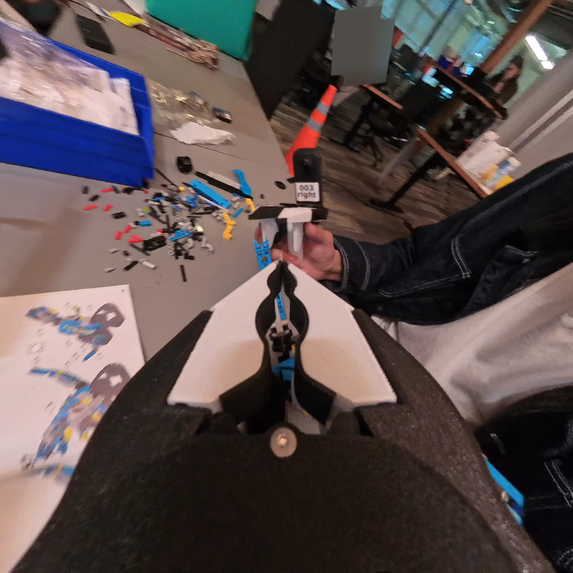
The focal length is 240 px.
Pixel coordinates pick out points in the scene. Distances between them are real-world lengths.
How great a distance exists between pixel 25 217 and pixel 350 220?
2186 mm

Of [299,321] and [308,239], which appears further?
[308,239]

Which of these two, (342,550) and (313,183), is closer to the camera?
(342,550)

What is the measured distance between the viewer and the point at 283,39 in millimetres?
902

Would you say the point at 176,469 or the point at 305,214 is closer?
the point at 176,469

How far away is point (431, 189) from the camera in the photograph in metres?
4.153

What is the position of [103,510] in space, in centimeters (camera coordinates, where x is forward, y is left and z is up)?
(4.2, 3.2, -3.9)

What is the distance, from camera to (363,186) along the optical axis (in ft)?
9.309

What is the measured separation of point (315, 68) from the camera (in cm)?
296.5

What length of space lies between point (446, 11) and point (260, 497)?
644.9 cm

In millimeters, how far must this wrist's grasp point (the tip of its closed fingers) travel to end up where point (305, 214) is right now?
167

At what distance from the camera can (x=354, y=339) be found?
8.2cm

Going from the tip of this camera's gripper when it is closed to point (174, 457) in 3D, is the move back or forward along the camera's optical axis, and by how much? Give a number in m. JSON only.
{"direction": "back", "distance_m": 0.104}

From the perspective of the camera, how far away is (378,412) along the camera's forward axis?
0.061m

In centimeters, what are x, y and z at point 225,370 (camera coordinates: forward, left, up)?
(7.2, 1.8, -2.5)

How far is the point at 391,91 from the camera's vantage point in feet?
10.752

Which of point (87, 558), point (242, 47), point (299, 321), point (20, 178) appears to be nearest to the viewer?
point (87, 558)

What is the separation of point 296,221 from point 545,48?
710.6 centimetres

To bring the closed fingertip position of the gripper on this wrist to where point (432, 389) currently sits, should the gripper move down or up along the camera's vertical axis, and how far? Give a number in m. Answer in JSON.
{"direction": "down", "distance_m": 0.043}

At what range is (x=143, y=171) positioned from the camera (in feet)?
1.339

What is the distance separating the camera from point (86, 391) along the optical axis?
0.245 meters

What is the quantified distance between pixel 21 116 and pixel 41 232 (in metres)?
0.145

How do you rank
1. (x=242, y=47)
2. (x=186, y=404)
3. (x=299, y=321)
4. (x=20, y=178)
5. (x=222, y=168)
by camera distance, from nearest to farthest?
(x=186, y=404) < (x=299, y=321) < (x=20, y=178) < (x=222, y=168) < (x=242, y=47)

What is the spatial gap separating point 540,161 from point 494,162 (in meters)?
4.147

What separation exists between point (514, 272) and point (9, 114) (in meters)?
0.692

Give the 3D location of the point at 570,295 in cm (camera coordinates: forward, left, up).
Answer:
(28.7, -33.9, -1.1)

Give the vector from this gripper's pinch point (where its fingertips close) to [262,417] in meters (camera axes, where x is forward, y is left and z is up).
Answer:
(0.152, 0.030, -0.181)
